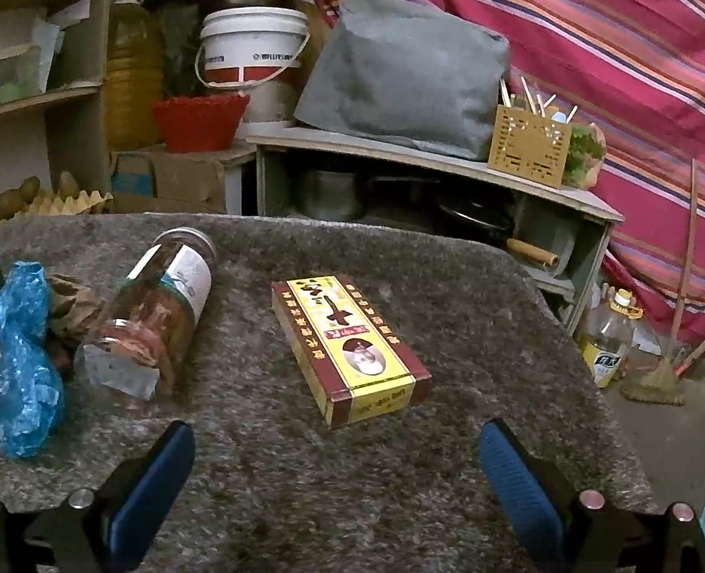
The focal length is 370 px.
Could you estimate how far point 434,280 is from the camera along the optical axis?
1.073 feet

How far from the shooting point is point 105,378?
16.1cm

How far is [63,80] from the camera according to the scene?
0.581 m

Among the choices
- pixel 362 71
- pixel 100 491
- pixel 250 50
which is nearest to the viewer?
pixel 100 491

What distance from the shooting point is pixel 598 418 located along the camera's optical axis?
19.3 centimetres

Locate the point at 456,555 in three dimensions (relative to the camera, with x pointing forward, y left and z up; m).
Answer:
(0.121, -0.045, -0.111)

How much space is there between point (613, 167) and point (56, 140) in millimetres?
1541

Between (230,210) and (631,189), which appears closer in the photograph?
(230,210)

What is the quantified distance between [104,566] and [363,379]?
0.155 metres

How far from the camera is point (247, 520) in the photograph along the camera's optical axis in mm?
130

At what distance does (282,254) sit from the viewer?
344 millimetres

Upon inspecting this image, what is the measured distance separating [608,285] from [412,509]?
3.975ft

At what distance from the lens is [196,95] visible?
86.8 cm

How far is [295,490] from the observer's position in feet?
0.482

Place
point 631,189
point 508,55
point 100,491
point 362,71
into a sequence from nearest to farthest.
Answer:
point 100,491 → point 508,55 → point 362,71 → point 631,189

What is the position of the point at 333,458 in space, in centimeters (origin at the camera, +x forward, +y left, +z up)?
(16.5, 0.8, -8.2)

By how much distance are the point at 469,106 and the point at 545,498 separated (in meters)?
0.741

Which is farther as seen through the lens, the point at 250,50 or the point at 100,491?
the point at 250,50

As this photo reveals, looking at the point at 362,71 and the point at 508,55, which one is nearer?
the point at 508,55

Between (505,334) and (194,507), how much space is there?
235 mm

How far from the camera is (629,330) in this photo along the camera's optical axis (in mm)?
840

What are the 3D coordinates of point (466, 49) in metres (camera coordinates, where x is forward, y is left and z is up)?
(0.611, -0.232, 0.478)

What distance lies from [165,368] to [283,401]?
0.067 m
